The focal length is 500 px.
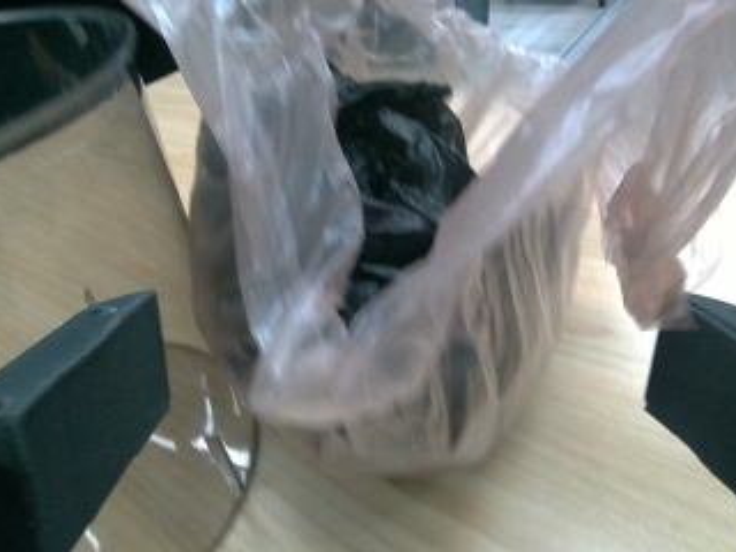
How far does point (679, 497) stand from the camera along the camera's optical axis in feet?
0.578

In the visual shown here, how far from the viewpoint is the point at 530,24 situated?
2.565m

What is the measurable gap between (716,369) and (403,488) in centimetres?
13.9

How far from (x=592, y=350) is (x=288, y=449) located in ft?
0.466

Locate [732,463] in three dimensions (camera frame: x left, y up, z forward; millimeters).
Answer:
(-54, -28, 74)

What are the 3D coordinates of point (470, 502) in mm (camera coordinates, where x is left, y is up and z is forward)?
(-38, -83, 184)

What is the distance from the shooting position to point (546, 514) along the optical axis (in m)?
0.178

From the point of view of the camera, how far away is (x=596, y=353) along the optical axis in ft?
0.744

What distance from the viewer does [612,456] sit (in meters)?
0.190

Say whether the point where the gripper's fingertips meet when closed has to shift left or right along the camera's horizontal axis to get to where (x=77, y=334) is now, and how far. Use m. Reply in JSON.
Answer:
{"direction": "left", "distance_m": 0.049}

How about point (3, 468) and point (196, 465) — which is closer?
point (3, 468)

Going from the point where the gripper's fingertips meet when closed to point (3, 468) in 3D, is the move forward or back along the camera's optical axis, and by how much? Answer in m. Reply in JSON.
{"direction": "back", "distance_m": 0.058}

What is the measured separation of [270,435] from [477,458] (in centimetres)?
8.9

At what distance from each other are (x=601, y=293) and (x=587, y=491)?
10.7 cm

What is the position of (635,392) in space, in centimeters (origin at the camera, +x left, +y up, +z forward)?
(-11.2, -4.9, 20.9)

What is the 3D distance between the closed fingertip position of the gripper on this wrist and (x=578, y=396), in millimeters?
135

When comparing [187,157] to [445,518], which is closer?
[445,518]

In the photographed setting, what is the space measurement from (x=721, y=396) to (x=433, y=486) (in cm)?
13.4

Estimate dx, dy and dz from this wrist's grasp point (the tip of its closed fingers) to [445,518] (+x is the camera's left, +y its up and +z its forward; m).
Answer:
(-0.020, -0.081, 0.068)

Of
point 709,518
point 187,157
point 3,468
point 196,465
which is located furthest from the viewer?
point 187,157

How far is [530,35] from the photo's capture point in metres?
2.430

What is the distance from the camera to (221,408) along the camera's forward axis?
225 millimetres

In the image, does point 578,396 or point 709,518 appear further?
point 578,396

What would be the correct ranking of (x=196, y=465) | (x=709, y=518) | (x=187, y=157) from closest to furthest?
(x=709, y=518), (x=196, y=465), (x=187, y=157)

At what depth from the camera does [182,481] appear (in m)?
0.200

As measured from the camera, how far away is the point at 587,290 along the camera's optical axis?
0.841 feet

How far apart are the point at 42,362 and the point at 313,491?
0.496ft
